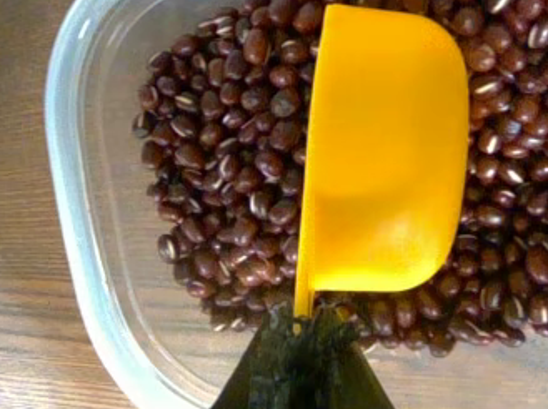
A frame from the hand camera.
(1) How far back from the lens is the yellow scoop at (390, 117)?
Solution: Estimated at 9.8 cm.
